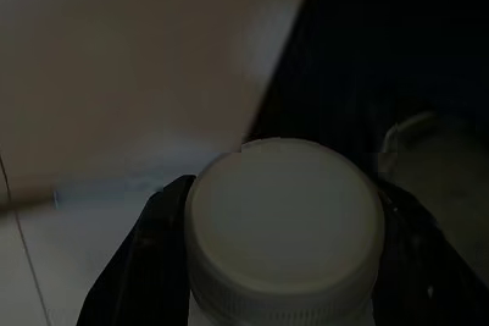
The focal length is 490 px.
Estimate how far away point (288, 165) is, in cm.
9.5
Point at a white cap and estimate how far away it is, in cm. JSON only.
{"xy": [285, 225], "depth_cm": 8.5}
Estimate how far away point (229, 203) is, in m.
0.088
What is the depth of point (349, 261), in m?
0.081
